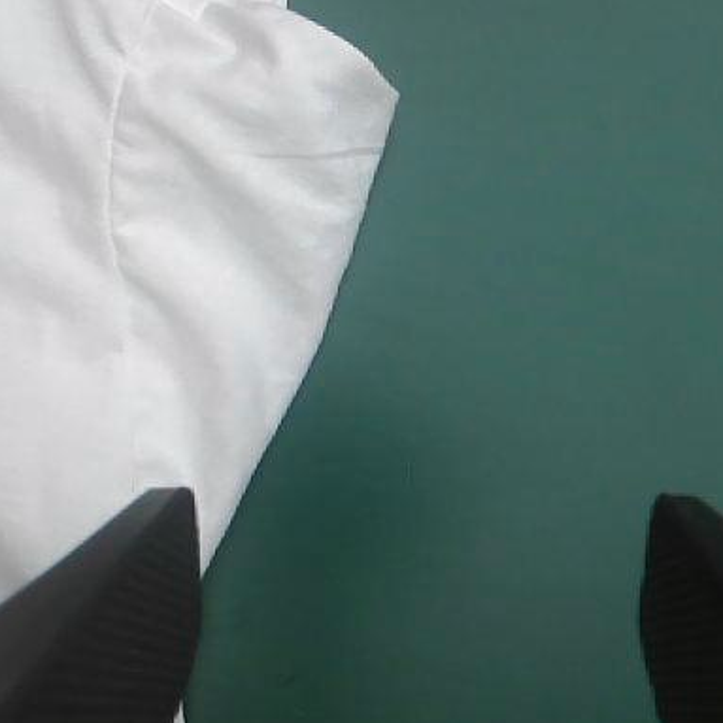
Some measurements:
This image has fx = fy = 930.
> which way to nudge the arm for the T-shirt at pixel (21, 265), left or right
left
> Would the hand remain short of the T-shirt at pixel (21, 265) following a 10 cm forward move along its axis?
Yep
